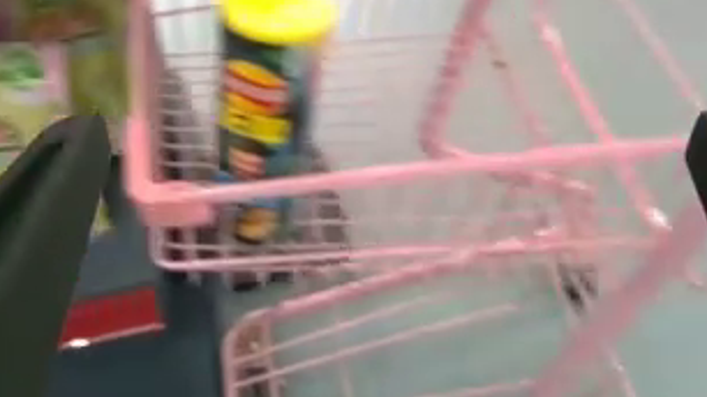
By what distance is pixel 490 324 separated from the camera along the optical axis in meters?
1.266

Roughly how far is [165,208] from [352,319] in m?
0.815

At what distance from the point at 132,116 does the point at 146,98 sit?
1.37 inches

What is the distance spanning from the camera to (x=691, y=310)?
1.316m

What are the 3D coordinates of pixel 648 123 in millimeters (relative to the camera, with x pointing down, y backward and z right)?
(-158, -1596, 615)

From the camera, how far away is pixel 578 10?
6.047 feet

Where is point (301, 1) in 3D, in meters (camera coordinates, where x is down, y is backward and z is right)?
(-0.117, -0.442, -0.031)

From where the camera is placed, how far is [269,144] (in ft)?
1.630

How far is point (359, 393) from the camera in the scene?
1184 mm

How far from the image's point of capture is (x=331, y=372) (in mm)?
1193

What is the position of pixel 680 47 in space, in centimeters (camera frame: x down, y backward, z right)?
(-36.2, -180.8, 77.8)

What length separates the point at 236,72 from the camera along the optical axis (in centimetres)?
45.8

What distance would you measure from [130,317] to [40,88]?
221 mm

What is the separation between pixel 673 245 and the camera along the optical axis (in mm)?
532

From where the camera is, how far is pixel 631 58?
1730 millimetres

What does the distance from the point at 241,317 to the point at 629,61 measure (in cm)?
109.3
